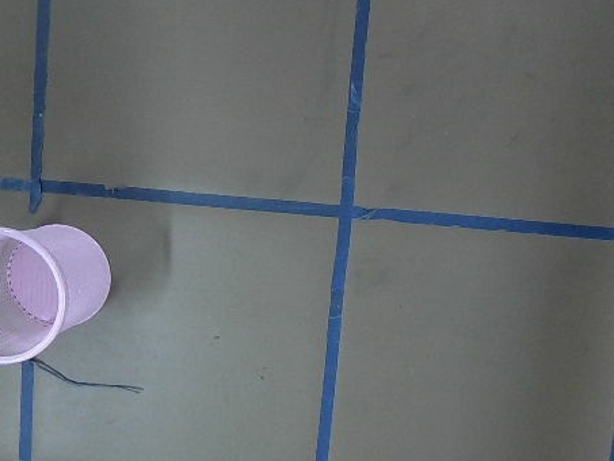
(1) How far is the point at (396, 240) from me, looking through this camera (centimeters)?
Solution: 49.3cm
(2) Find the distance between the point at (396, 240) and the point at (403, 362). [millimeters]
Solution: 99mm
